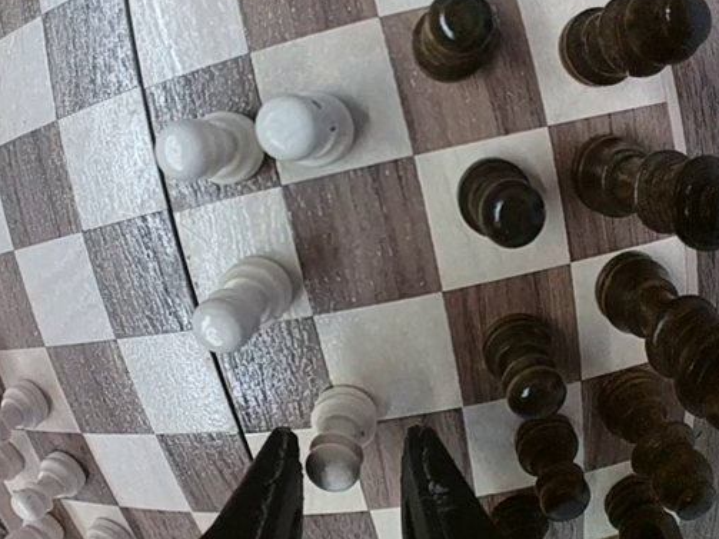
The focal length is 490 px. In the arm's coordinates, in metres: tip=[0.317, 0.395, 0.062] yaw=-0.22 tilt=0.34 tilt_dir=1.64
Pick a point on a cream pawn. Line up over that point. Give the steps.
Cream pawn: pixel (338, 432)
Going straight down, the gripper lands at: (351, 448)
Offset right in the image ~ -0.003 m
Offset up in the image ~ 0.000 m
Image right, in the arm's axes = (cos(yaw), sin(yaw)) = (cos(-0.22), sin(-0.22)) = (0.976, -0.218)
Image up, in the arm's axes = (-sin(yaw), cos(yaw)) = (0.218, 0.976)
Move = offset right * image right + offset up * image up = -0.003 * (0.976, -0.218) + 0.000 * (0.218, 0.976) = (-0.003, 0.001) m
New position = tip + move = (0.317, 0.395) + (-0.003, 0.001) = (0.314, 0.396) m
Distance to move = sqrt((-0.003)**2 + 0.001**2) = 0.003 m
Lined up before the move (within 0.02 m)? 0.003 < 0.02, so yes
